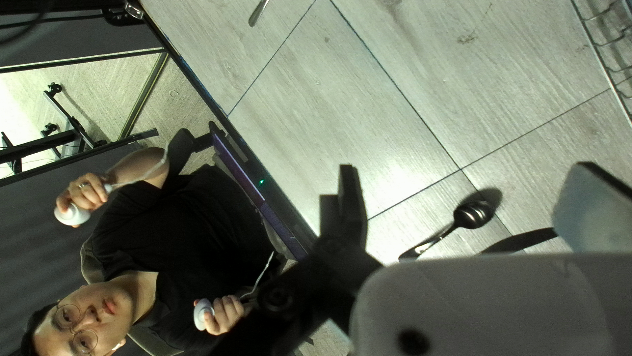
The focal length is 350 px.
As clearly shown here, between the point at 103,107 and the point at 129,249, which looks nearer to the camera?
the point at 129,249

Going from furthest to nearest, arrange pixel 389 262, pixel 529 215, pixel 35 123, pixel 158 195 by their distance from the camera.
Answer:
pixel 35 123, pixel 158 195, pixel 389 262, pixel 529 215

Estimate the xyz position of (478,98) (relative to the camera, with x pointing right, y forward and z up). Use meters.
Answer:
(0.203, 0.434, 0.095)

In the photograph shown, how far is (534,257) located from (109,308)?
70.6 cm

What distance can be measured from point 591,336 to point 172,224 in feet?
2.619

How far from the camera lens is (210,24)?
61.9 centimetres

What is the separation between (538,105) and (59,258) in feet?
3.524

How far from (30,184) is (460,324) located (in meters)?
1.168

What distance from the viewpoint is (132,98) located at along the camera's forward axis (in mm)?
1809

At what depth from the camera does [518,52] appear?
0.392 metres

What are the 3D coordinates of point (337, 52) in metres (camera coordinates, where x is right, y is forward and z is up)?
(0.036, 0.510, 0.178)

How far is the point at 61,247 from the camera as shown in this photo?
36.24 inches

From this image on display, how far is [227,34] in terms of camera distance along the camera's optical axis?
607 millimetres

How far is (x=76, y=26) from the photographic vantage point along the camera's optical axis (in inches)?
29.28

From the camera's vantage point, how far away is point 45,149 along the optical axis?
6.609 ft

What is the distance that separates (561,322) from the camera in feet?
0.227

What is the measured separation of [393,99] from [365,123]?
58mm

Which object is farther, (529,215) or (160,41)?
(160,41)

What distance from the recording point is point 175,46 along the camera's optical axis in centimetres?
68.9

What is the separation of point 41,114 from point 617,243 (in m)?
3.077

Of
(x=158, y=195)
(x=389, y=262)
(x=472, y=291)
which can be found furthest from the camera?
(x=158, y=195)

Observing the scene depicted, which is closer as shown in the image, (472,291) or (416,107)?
(472,291)

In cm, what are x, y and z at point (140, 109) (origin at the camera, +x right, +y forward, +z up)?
(-85.2, 176.2, 33.2)
